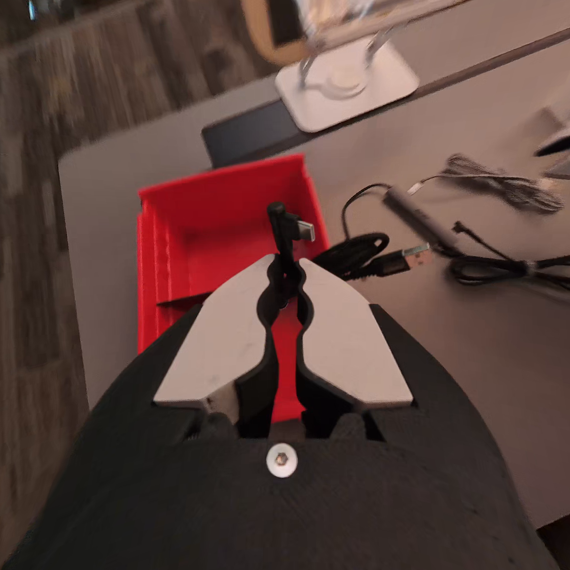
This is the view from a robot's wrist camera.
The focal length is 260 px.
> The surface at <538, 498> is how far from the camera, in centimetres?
28.2 centimetres.
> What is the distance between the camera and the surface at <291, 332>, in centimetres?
35.9 centimetres.
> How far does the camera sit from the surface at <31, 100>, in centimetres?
168.8 centimetres.
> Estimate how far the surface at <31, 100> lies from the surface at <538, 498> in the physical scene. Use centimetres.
275.7 centimetres.
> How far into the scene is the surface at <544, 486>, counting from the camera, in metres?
0.284 metres.
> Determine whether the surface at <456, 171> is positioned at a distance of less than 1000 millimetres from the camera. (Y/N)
Y.
